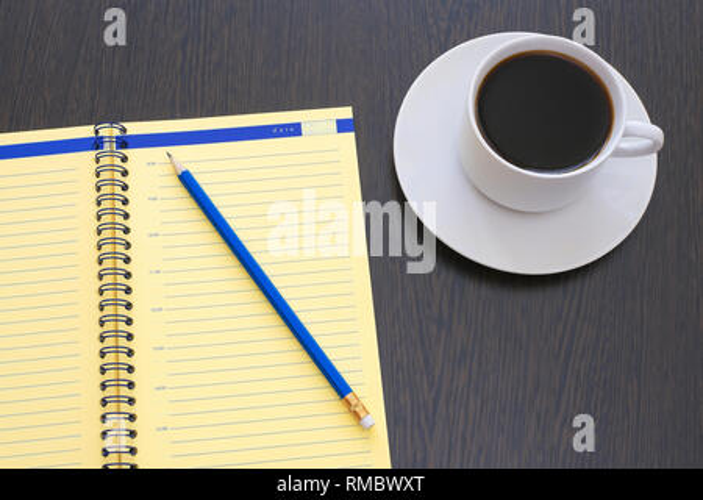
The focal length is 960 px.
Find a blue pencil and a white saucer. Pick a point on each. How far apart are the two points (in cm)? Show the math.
Blue pencil: at (272, 294), depth: about 52.7 cm
White saucer: at (497, 221), depth: about 51.8 cm
Difference in the image plane: about 12.9 cm
Depth difference = 52.7 - 51.8 = 0.9 cm
Distance = sqrt(difference in the image plane^2 + depth difference^2) = sqrt(12.9^2 + 0.9^2) = 12.9 cm
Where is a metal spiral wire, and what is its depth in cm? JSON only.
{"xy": [116, 297], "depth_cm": 53.0}
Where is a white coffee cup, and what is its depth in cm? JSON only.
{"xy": [547, 183], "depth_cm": 48.3}
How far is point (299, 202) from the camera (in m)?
0.545
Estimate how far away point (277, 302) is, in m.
0.526
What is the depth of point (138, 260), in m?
0.538
